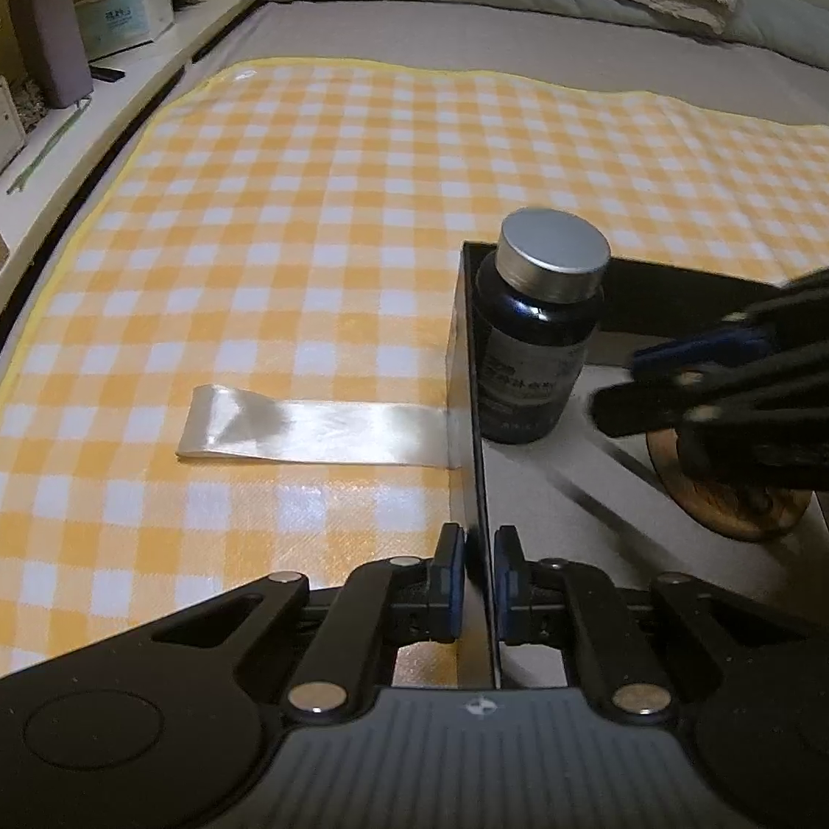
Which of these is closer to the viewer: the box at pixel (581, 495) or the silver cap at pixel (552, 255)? The silver cap, I think.
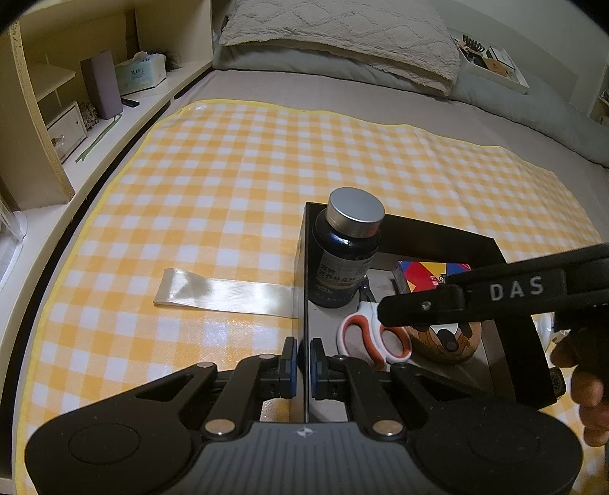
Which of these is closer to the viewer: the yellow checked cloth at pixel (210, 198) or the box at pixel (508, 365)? The box, I think.
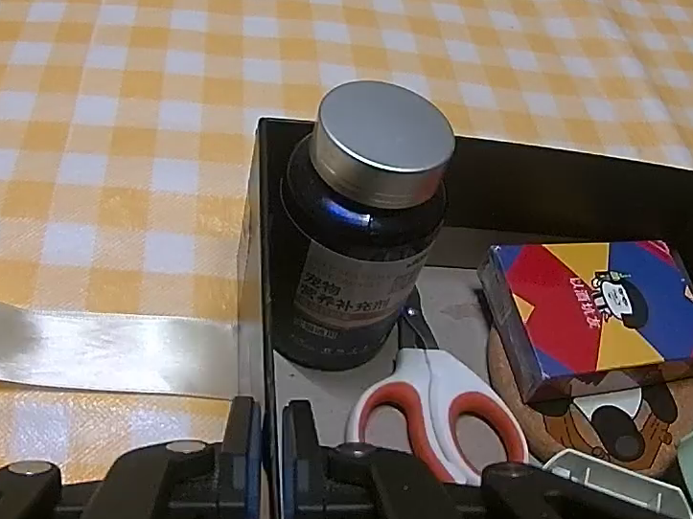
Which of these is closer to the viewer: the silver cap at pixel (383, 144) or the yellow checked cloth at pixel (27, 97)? The silver cap, I think.
